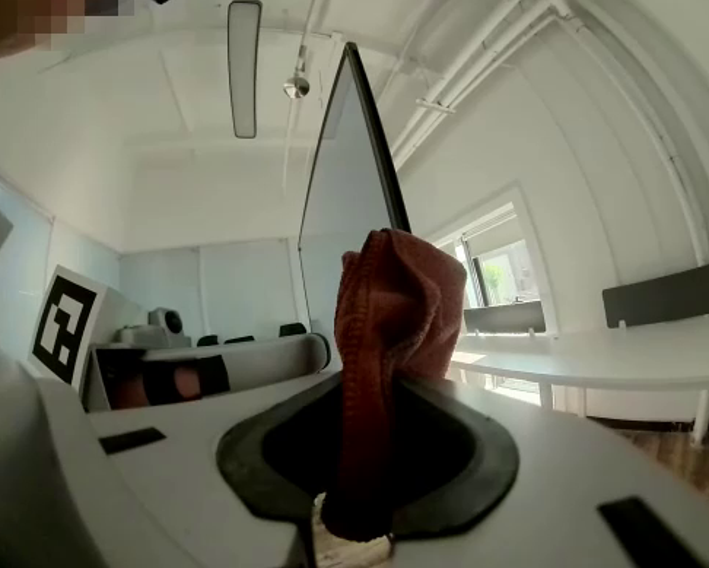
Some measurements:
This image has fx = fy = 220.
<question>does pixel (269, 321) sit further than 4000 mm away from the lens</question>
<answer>no</answer>
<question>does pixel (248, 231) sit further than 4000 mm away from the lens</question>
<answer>no</answer>
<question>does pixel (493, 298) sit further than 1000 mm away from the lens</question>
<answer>yes</answer>
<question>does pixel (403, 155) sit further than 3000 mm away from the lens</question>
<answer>no</answer>
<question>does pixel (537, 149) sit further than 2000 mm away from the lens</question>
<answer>no</answer>
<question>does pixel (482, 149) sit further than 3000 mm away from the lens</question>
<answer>no</answer>
